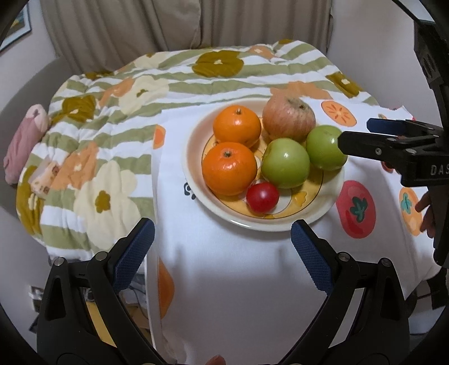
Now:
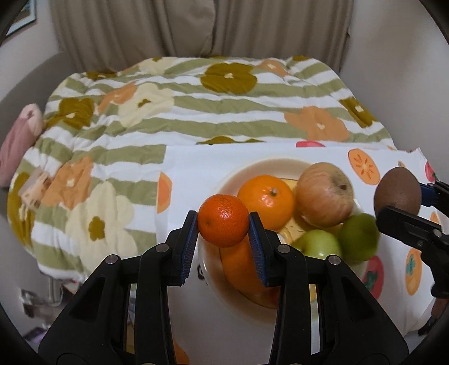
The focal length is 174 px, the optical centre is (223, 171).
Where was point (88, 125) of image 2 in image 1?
[91, 118]
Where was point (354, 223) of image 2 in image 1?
[314, 132]
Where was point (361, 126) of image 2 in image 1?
[348, 96]
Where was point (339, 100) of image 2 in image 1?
[326, 76]
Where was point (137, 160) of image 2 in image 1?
[138, 139]
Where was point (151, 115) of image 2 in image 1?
[149, 101]
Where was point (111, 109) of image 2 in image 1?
[112, 101]
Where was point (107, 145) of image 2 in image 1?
[110, 131]
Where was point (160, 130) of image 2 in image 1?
[158, 113]
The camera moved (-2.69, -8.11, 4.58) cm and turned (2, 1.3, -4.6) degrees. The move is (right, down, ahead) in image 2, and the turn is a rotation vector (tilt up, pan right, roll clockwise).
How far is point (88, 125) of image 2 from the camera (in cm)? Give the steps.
Match in image 1: (91, 118)
Lens distortion: too large to triangulate
Depth: about 57.3 cm
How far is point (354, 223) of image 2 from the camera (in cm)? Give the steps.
Match in image 1: (314, 132)
Lens distortion: too large to triangulate
Depth: about 12.8 cm
